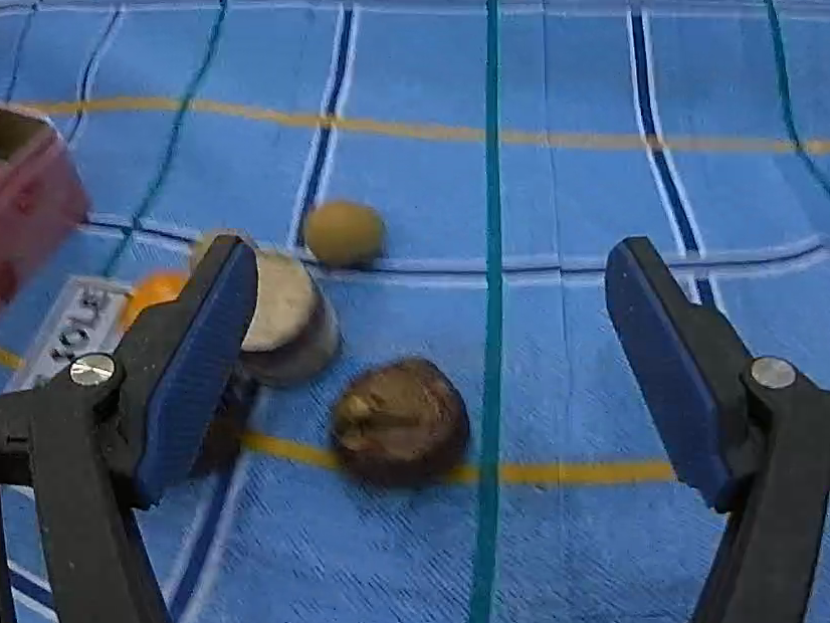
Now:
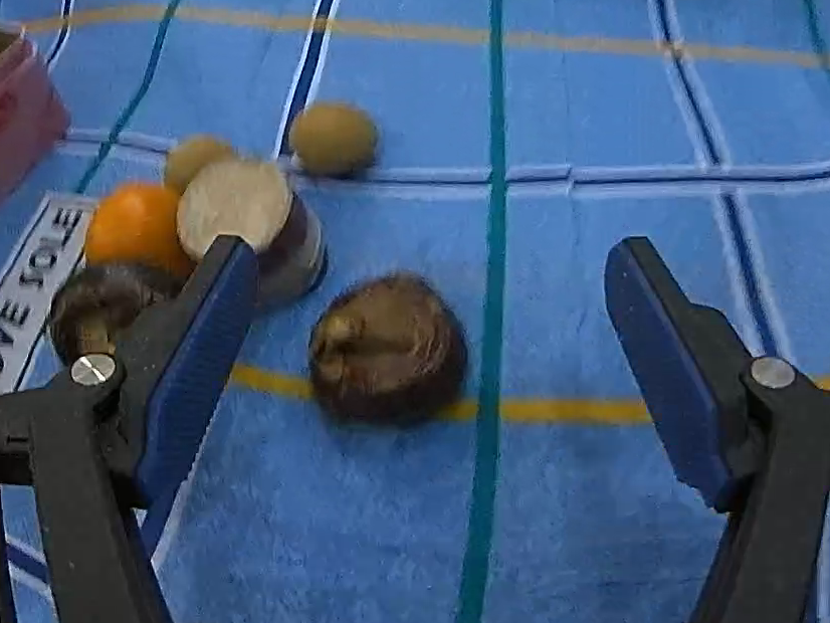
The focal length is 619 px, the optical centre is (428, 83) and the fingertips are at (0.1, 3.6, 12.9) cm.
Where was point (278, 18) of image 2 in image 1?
[288, 114]
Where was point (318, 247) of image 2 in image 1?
[333, 333]
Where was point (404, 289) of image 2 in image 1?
[414, 371]
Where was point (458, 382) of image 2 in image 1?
[462, 450]
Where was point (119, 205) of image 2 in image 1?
[147, 292]
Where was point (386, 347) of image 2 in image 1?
[399, 423]
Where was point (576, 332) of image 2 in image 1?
[566, 406]
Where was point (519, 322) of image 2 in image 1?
[515, 397]
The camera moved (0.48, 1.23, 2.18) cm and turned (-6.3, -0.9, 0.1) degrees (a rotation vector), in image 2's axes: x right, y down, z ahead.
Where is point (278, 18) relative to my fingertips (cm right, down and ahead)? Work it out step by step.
Same point in image 1: (288, 114)
Lens distortion: too large to triangulate
Depth ≈ 27.8 cm
Right of the camera ≈ -6.9 cm
Down from the camera ≈ -3.0 cm
Offset = (right, down, depth) − fingertips = (-6.9, -3.0, 27.8) − (0.1, 3.6, 12.9) = (-7.0, -6.6, 14.9) cm
Between the fingers? no
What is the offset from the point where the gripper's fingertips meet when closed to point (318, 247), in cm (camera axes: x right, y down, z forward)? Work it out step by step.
Same point in image 1: (333, 333)
Lens distortion: too large to triangulate
Depth ≈ 17.3 cm
Right of the camera ≈ -3.2 cm
Down from the camera ≈ 4.7 cm
Offset = (right, down, depth) − fingertips = (-3.2, 4.7, 17.3) − (0.1, 3.6, 12.9) = (-3.3, 1.1, 4.4) cm
Between the fingers? no
